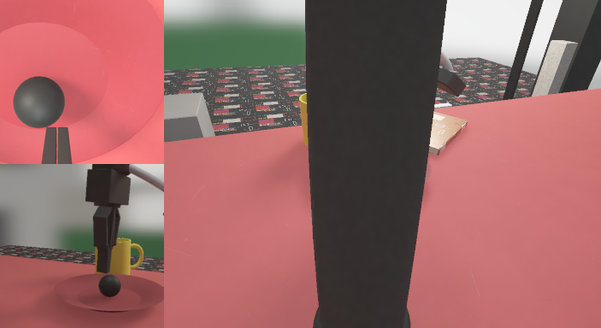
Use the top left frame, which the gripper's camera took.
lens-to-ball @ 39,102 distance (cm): 14.1
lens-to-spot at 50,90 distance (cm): 14.7
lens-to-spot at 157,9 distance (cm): 15.6
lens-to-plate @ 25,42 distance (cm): 15.2
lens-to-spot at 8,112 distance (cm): 19.4
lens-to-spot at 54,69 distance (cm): 17.1
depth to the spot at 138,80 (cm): 17.8
